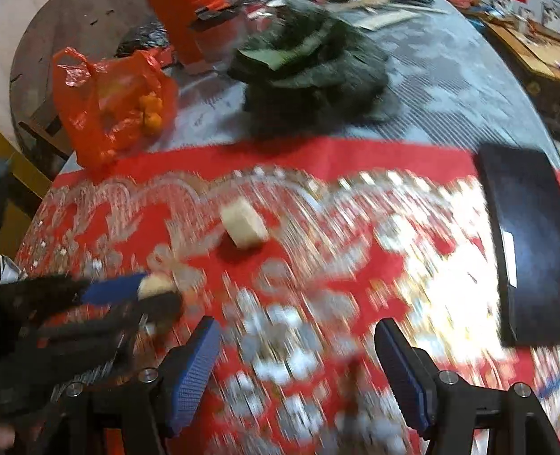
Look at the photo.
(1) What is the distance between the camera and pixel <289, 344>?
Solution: The depth is 14.8 cm.
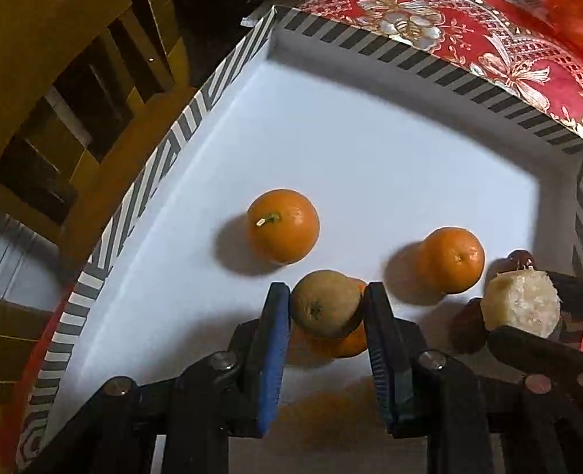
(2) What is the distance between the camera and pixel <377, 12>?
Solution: The depth is 22.9 cm.
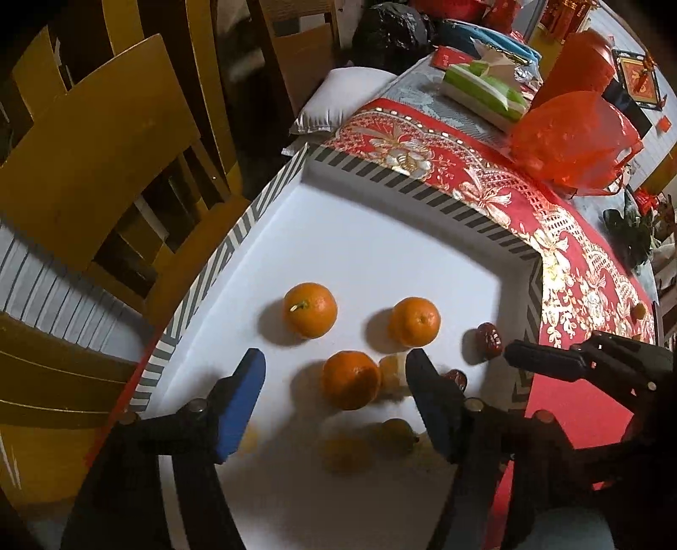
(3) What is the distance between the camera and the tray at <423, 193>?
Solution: The depth is 18.7 cm.
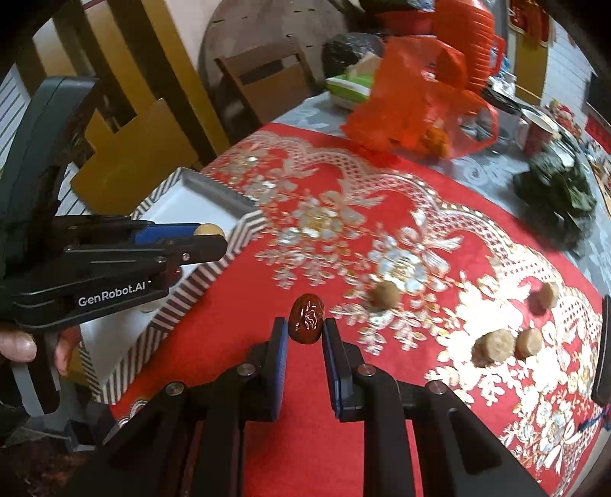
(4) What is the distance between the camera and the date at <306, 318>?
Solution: The depth is 11.4 cm.
